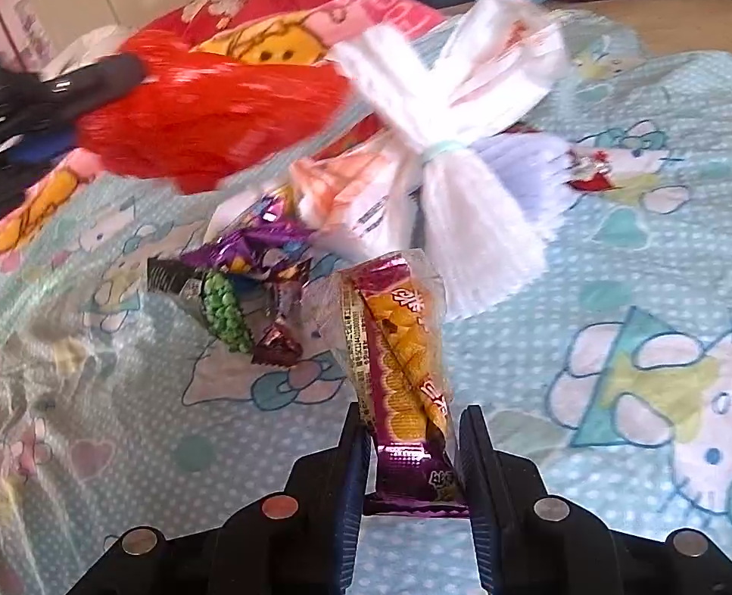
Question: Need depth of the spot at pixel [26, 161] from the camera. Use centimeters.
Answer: roughly 14.7 cm

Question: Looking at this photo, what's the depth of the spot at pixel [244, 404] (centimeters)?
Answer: roughly 20.6 cm

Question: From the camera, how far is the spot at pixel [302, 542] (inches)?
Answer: roughly 2.9 in

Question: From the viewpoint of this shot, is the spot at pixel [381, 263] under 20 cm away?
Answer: yep

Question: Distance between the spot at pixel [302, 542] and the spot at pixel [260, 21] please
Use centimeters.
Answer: roughly 62.3 cm

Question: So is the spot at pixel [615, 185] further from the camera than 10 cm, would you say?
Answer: yep

